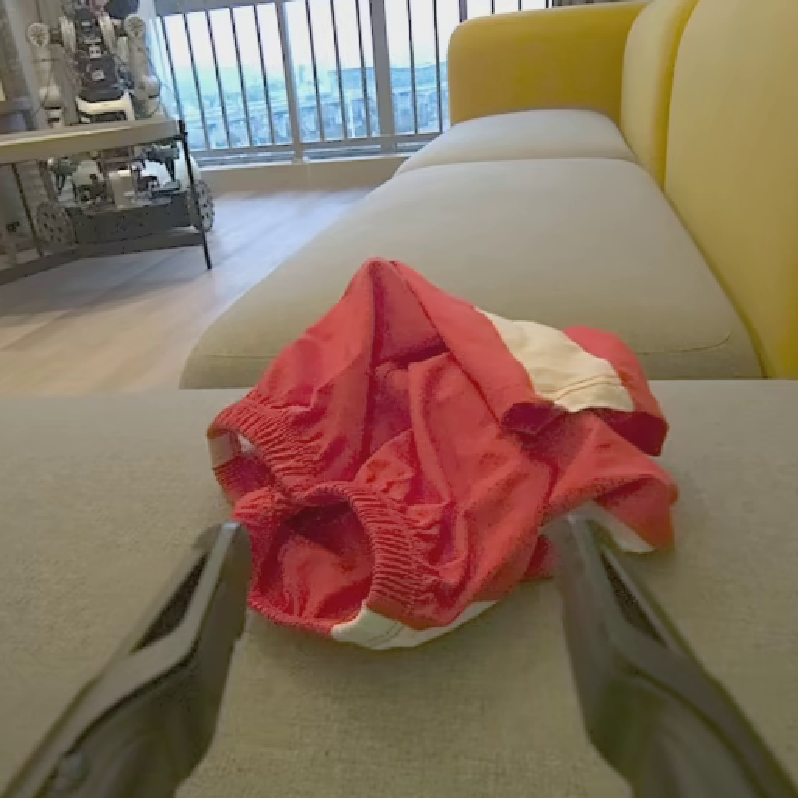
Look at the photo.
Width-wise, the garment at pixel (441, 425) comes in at 7.6 in.
